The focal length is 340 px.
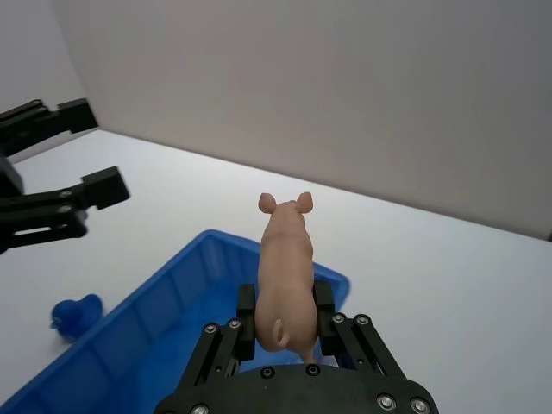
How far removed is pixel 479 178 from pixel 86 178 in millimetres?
458

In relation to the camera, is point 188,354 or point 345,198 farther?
point 345,198

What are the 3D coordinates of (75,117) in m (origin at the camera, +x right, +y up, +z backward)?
(-0.128, 0.058, -0.216)

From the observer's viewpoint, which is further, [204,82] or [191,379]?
[204,82]

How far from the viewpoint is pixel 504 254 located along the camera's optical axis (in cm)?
41.8

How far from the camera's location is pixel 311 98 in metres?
0.51

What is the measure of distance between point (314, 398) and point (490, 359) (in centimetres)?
30.0

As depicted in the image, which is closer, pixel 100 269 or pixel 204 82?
pixel 100 269

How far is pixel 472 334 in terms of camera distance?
337mm

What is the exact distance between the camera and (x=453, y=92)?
0.41m

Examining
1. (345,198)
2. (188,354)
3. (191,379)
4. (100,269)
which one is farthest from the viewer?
(345,198)

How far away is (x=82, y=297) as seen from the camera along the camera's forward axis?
419 mm

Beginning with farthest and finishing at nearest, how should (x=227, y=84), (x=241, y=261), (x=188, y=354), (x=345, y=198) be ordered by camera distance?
(x=227, y=84)
(x=345, y=198)
(x=241, y=261)
(x=188, y=354)

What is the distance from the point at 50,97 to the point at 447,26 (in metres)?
0.77

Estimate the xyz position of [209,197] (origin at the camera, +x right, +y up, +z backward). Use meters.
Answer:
(-0.110, 0.017, -0.570)

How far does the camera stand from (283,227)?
0.18 metres

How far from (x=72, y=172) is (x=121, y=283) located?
13.87 inches

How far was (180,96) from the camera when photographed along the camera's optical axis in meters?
0.65

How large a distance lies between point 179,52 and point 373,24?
0.34m

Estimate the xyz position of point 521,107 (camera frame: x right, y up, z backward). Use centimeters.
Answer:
(28.0, 11.4, -38.2)

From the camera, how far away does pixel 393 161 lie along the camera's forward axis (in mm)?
499

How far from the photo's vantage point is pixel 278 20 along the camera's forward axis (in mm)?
482

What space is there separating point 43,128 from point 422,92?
41.1 centimetres
